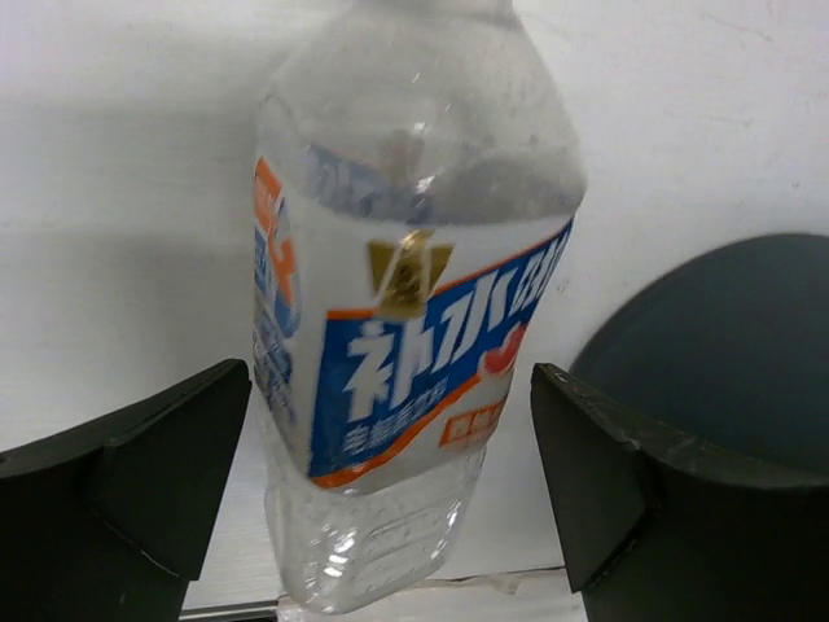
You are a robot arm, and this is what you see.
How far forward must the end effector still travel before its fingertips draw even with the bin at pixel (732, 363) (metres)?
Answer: 0.007m.
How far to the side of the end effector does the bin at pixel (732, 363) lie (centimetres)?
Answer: 10.8cm right.
